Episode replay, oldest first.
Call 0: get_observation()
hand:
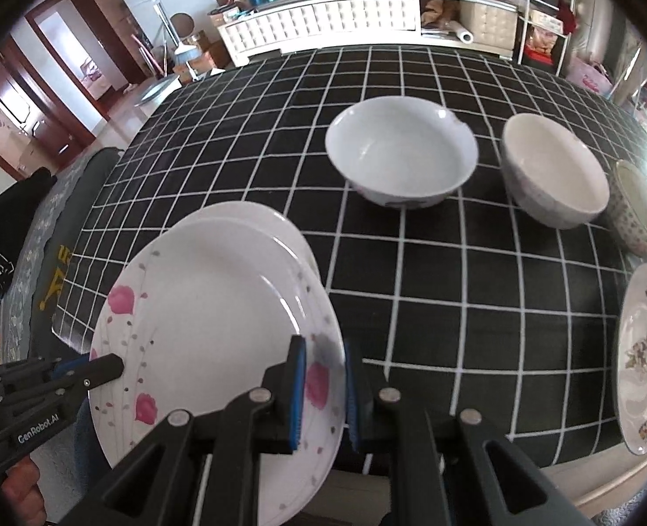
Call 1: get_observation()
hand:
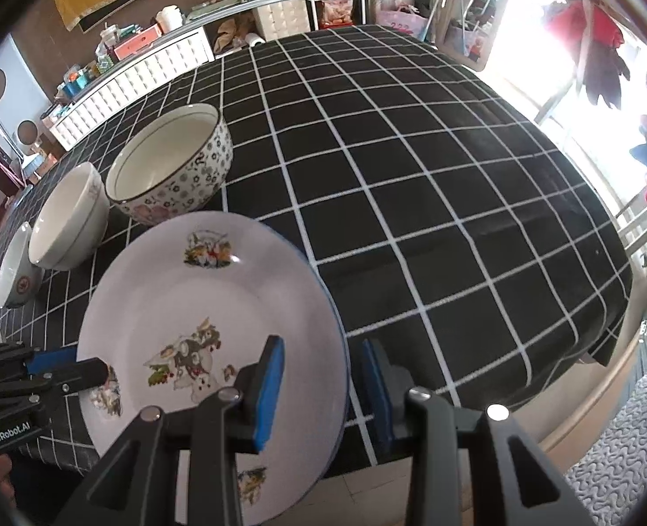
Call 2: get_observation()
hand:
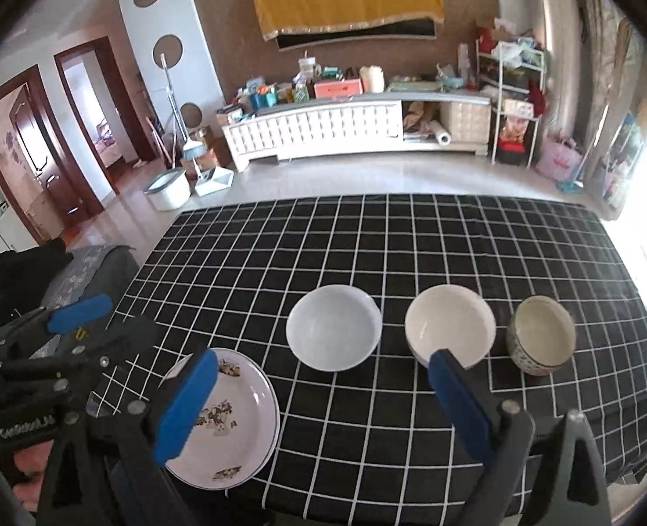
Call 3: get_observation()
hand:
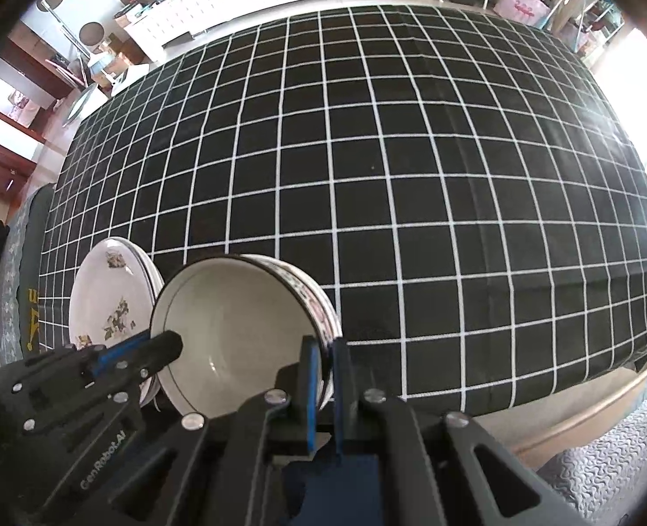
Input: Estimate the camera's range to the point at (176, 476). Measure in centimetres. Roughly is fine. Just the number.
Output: 4
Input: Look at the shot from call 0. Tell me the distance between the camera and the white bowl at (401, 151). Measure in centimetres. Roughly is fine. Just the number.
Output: 21
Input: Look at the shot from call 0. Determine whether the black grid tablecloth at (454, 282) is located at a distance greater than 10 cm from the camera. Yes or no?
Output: Yes.
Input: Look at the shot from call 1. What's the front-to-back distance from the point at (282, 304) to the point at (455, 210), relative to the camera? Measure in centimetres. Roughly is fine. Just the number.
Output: 4
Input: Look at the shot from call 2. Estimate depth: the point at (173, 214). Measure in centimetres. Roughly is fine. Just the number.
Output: 162
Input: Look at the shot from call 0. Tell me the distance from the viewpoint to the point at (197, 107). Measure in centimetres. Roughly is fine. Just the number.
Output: 38
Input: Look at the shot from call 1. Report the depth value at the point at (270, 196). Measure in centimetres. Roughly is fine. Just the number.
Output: 19
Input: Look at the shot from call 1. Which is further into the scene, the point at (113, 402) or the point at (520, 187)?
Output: point at (520, 187)
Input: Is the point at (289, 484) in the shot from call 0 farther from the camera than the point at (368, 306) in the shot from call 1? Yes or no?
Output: No.
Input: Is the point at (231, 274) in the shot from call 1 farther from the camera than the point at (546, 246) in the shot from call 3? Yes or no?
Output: No.
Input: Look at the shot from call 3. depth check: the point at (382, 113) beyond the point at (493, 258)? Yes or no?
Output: Yes.
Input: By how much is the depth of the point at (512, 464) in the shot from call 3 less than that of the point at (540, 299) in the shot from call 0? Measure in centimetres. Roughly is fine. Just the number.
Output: 12
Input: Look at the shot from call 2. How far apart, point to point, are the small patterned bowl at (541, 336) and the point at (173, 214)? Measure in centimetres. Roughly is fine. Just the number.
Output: 195
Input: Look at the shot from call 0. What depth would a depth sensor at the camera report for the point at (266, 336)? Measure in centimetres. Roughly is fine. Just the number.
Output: 13
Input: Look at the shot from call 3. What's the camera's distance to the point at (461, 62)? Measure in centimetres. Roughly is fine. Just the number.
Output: 24
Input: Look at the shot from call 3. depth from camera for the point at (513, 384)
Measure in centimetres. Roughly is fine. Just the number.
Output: 18
